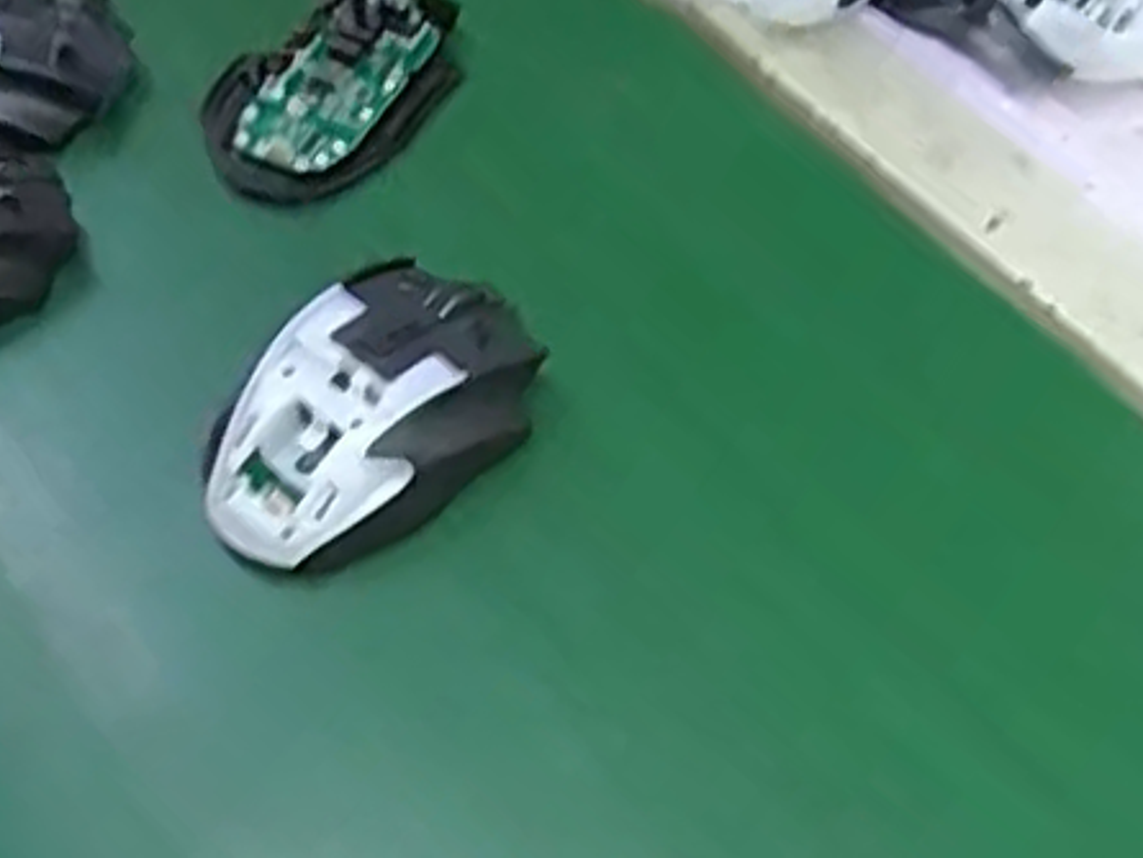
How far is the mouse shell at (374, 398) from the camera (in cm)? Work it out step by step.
Opposite edges: (216, 539), (506, 301)
True span ≈ 11.4 cm
Apparent span = √((506 - 216)² + (539 - 301)²) = 375 px
Focal length ≈ 1450 px
Depth = focal length × true span / apparent span = 1450 × 11.4 / 375 = 44.1 cm
